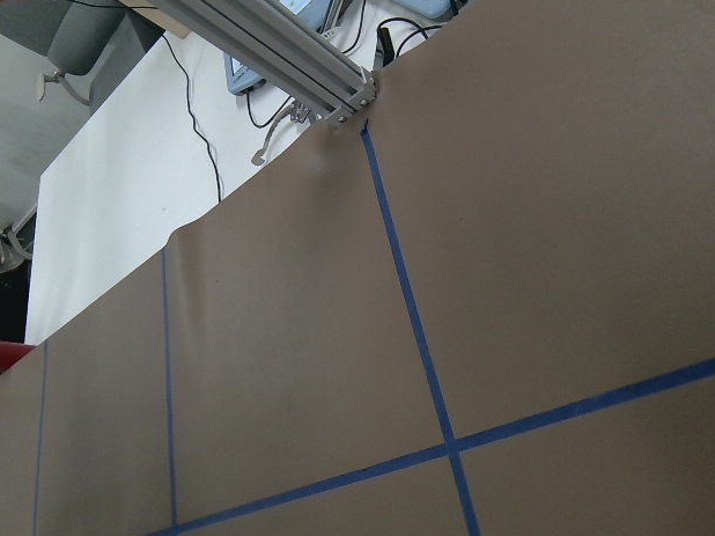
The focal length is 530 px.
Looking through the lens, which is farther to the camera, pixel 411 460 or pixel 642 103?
pixel 411 460

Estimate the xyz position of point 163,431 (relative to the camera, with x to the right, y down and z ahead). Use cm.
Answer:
(-25.7, 21.7, 70.7)

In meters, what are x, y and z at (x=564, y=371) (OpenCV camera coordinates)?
(0.154, 0.077, 0.398)

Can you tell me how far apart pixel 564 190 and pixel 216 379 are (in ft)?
1.497

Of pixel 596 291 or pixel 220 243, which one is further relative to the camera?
pixel 220 243

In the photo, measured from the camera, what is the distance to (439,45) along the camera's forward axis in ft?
1.815

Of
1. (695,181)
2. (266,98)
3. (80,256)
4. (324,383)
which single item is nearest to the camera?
(695,181)

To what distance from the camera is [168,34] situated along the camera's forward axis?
125.4 cm

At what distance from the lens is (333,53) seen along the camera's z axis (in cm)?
53.9

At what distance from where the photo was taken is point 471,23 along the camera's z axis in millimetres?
532

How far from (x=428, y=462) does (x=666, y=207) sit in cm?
27.2

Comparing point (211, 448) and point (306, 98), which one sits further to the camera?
point (211, 448)

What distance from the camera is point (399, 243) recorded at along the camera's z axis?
1.724 ft

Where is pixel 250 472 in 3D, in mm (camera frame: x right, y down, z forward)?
(-117, 225, 585)

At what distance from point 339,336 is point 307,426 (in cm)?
9.8

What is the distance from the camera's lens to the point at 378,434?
0.490 meters

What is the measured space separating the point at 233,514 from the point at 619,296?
458mm

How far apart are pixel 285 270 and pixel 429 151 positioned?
219 mm

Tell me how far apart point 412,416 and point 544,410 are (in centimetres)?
11.8

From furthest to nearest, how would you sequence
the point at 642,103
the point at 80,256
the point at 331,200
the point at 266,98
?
the point at 80,256, the point at 266,98, the point at 331,200, the point at 642,103

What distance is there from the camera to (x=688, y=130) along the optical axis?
1.253 ft

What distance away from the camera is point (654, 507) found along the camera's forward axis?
34.3cm

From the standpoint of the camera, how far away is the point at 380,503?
47.2cm
